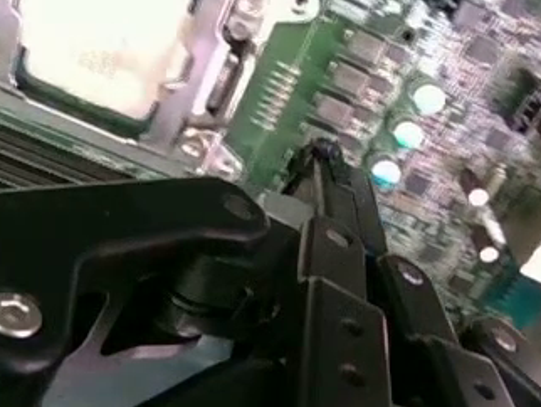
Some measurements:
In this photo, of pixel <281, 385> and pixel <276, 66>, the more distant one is pixel <276, 66>.
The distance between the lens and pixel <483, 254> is 8.4 inches.
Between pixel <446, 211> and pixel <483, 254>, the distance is 0.7 inches.
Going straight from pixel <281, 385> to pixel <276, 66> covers 5.2 inches.
